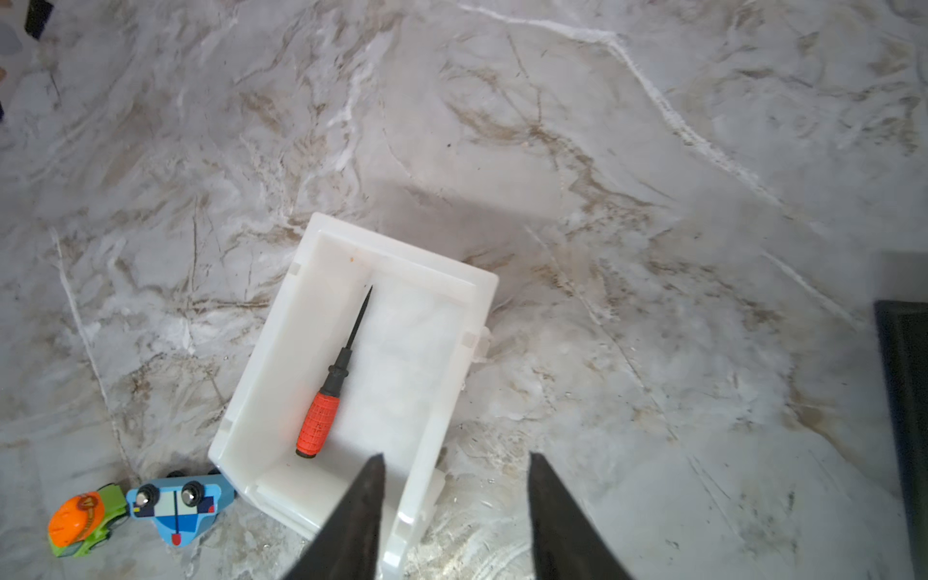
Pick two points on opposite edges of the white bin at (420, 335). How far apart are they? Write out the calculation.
Real size: about 18.1 cm
Opposite edges: (298, 532), (422, 250)
Apparent size = sqrt((422 - 298)^2 + (532 - 250)^2) = 308 px
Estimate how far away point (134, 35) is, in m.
0.381
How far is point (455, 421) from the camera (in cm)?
23.5
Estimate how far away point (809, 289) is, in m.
0.212
